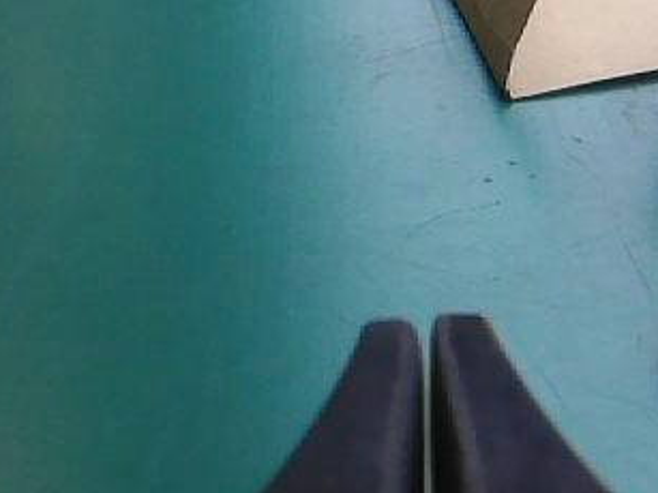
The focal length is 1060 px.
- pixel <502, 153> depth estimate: 40.2 cm.
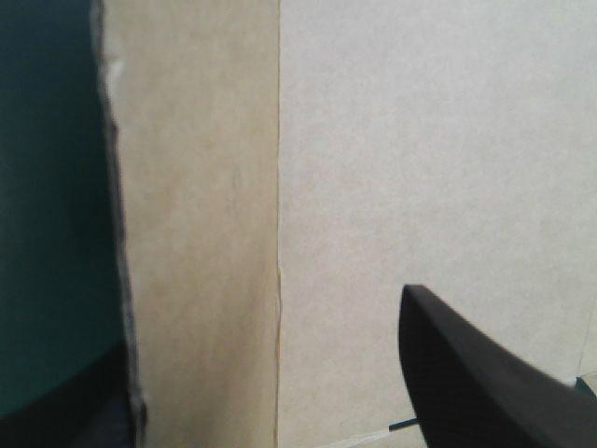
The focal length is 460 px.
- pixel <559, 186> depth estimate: 22.9 cm.
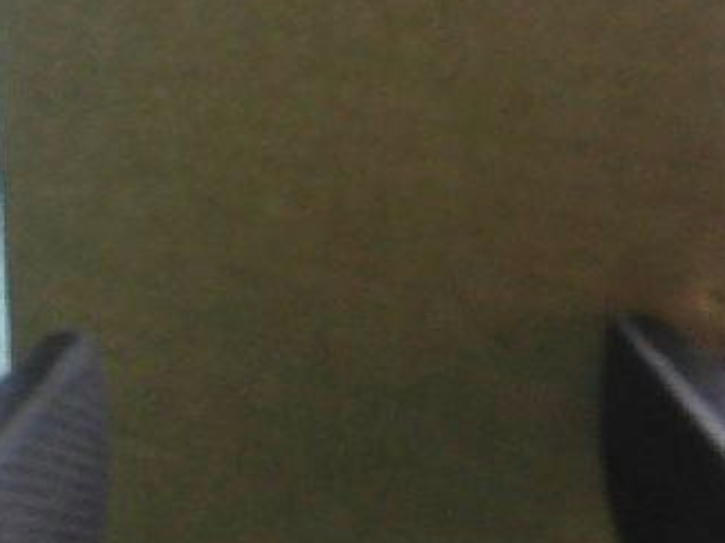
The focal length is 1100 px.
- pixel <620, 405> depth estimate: 11.6 cm.
